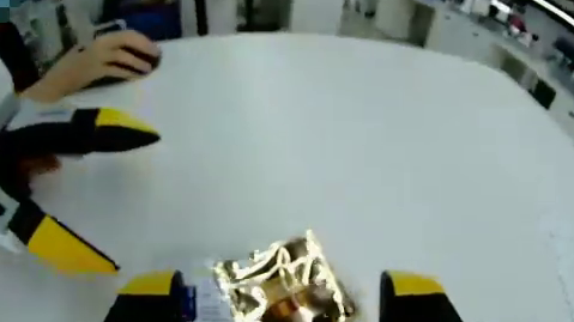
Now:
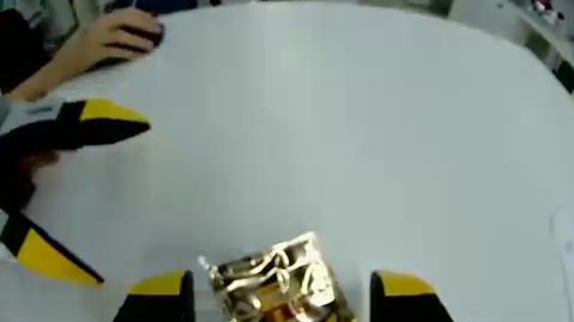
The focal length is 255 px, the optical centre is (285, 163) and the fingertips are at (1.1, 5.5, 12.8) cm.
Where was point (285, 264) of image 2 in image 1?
[287, 260]
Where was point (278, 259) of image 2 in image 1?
[280, 255]
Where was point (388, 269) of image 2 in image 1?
[397, 269]
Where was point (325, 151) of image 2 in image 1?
[317, 161]
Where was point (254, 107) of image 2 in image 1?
[251, 122]
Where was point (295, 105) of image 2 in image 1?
[288, 122]
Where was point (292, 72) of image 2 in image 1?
[284, 93]
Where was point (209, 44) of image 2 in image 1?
[205, 68]
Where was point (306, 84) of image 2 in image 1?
[297, 104]
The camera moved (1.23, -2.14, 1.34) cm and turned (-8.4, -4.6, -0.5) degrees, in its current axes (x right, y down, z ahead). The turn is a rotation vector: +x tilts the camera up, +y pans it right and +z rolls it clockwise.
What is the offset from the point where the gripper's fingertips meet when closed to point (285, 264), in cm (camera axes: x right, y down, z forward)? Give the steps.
Same point in image 1: (287, 260)
Lens distortion: small
With the camera's turn undone = (287, 260) rotated by (8.4, 4.6, 0.5) degrees = (306, 220)
Parallax in y = 220 - 264 = -44 px
Pixels from centre = 220 - 163 = 57 px
Depth = (focal length * move down - pixels from centre * move ahead) / parallax = (255 * (-2.14) - 57 * 1.34) / (-44) = (-545.7 - 76.38) / (-44) = -622.08 / (-44) = 14.1 cm
Right of the camera: about 0.0 cm
Down from the camera: about 5.9 cm
From the fingertips = (right, down, depth) - fingertips = (0.0, 5.9, 14.1) - (1.1, 5.5, 12.8) = (-1.1, 0.4, 1.3) cm
Would the fingertips close on that exact spot? maybe
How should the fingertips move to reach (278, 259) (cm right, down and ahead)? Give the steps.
Same point in image 1: (280, 255)
Lens distortion: small
With the camera's turn undone = (280, 255) rotated by (8.4, 4.6, 0.5) degrees = (300, 215)
Parallax in y = 215 - 259 = -44 px
Pixels from centre = 215 - 163 = 52 px
Depth = (focal length * move down - pixels from centre * move ahead) / parallax = (255 * (-2.14) - 52 * 1.34) / (-44) = (-545.7 - 69.68) / (-44) = -615.38 / (-44) = 14.0 cm
Right of the camera: about -0.4 cm
Down from the camera: about 5.5 cm
From the fingertips = (right, down, depth) - fingertips = (-0.4, 5.5, 14.0) - (1.1, 5.5, 12.8) = (-1.5, 0.0, 1.2) cm
Would the fingertips close on that exact spot? maybe
